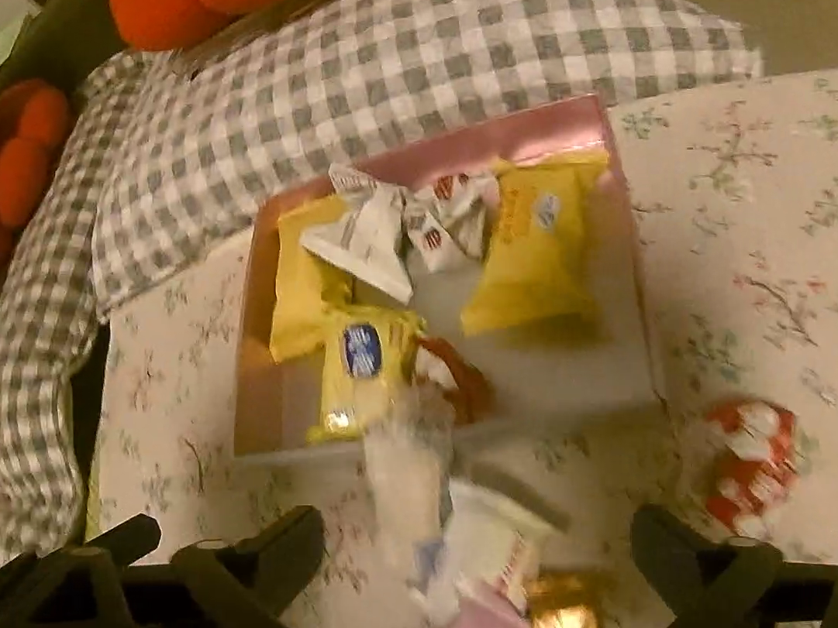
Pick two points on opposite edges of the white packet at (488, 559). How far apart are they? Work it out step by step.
Actual span ≈ 5.0 cm
Opposite edges: (441, 549), (537, 570)
Span in pixels = √((537 - 441)² + (570 - 549)²) = 98 px
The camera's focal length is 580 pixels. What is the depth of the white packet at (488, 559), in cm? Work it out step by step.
Distance from the camera = focal length · actual span / span in pixels = 580 · 5.0 / 98 = 29.6 cm
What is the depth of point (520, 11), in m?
0.336
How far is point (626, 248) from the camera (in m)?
0.323
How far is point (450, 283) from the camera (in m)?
0.358
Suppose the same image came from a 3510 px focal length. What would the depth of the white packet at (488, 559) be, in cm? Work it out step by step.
Distance from the camera = focal length · actual span / span in pixels = 3510 · 5.0 / 98 = 179.1 cm
